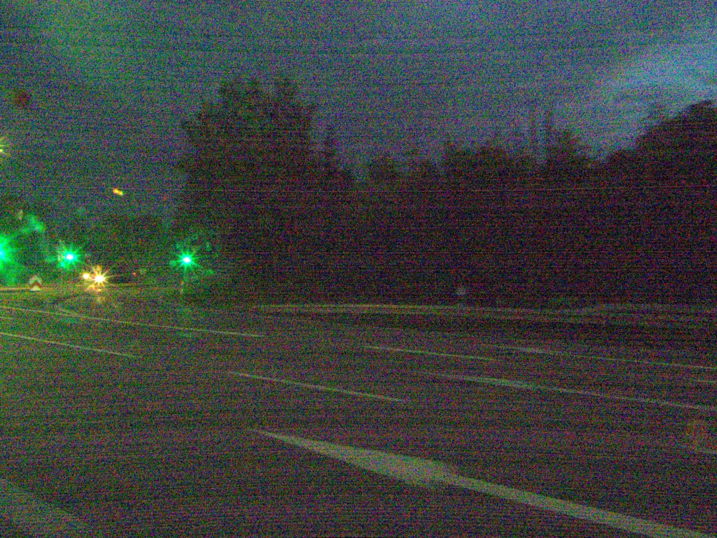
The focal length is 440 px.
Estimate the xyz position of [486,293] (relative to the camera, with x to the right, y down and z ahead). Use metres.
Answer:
(4.91, 0.89, 16.87)

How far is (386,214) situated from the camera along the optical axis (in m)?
20.4

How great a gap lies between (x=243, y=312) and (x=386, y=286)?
6414 mm

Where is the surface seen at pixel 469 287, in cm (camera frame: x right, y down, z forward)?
(436, 69, 1735)

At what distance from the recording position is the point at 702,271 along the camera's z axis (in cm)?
1328

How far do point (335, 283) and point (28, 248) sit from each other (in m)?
58.1

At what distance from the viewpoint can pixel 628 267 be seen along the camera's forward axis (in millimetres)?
14132

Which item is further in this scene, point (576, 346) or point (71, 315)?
point (71, 315)

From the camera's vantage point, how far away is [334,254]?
2193 centimetres

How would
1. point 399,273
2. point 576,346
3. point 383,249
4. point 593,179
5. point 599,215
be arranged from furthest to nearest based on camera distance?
point 383,249, point 399,273, point 593,179, point 599,215, point 576,346

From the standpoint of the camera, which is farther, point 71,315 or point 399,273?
point 399,273

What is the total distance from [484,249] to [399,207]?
190 inches

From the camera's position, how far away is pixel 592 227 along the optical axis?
1515 centimetres

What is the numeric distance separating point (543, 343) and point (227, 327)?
29.4ft

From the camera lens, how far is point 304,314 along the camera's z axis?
63.1 feet

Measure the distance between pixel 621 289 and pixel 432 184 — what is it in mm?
7715

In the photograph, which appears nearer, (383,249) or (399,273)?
(399,273)

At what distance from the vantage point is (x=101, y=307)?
19.9 metres

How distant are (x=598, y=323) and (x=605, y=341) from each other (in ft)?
1.82

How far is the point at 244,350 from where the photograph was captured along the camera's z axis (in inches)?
358

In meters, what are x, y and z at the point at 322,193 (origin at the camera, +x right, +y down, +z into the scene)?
(-2.30, -4.59, 28.02)

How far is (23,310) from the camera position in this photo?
59.4ft

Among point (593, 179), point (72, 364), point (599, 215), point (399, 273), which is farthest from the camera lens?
point (399, 273)
